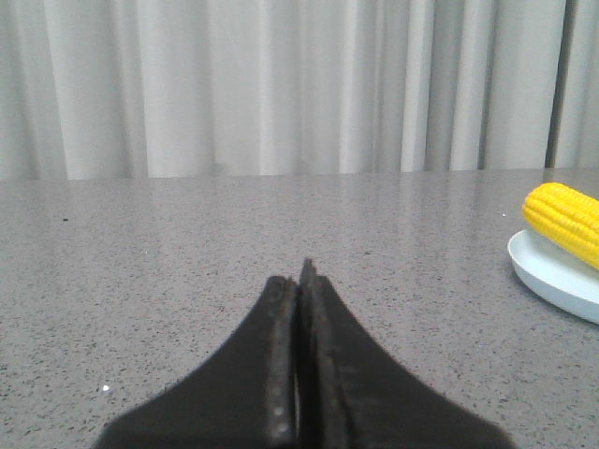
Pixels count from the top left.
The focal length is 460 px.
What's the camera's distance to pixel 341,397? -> The camera is 6.7 centimeters from pixel 341,397.
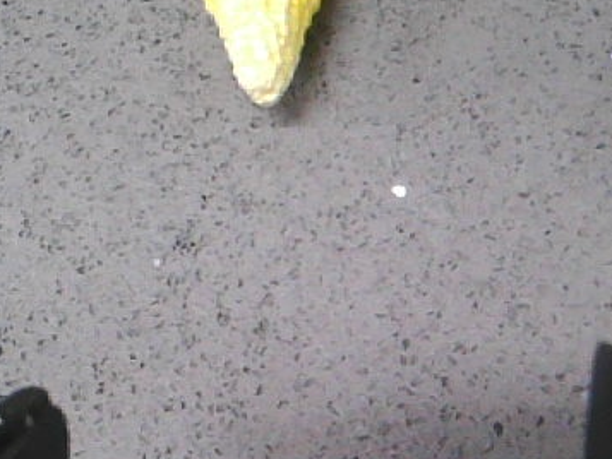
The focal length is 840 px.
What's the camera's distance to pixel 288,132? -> The camera is 27.3 centimeters from pixel 288,132.
